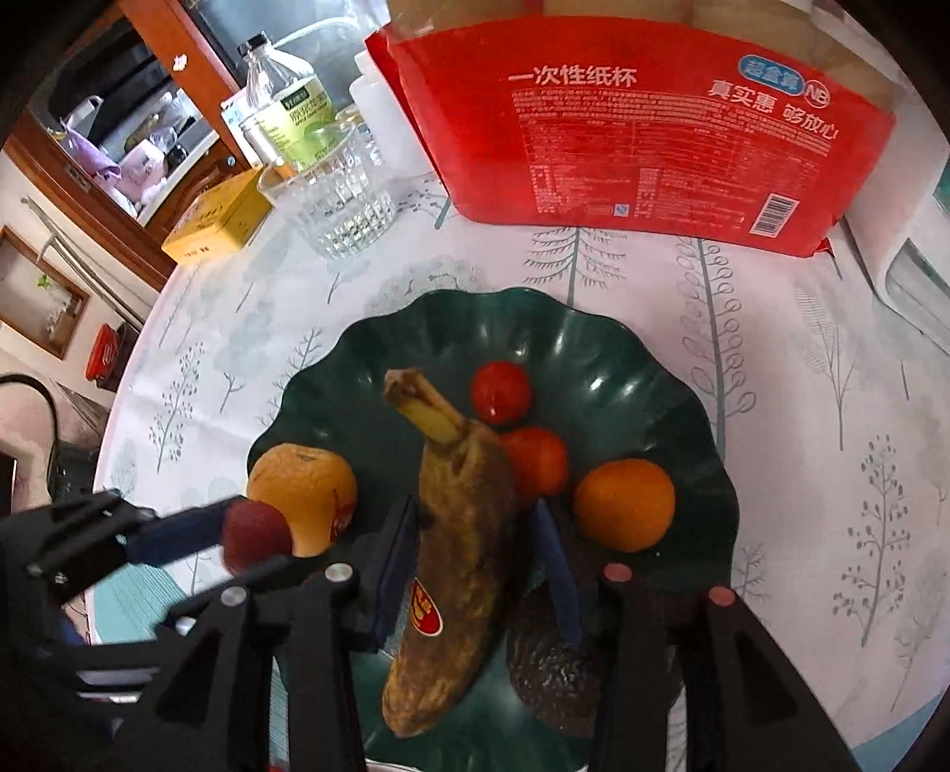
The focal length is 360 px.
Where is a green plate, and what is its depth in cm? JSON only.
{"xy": [605, 395], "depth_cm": 15.5}
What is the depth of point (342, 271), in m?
0.25
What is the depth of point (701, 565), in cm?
11.5
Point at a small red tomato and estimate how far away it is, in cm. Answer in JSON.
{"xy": [499, 384], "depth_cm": 15.8}
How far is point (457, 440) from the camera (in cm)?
10.6
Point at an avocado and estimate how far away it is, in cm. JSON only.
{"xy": [556, 676], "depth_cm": 8.7}
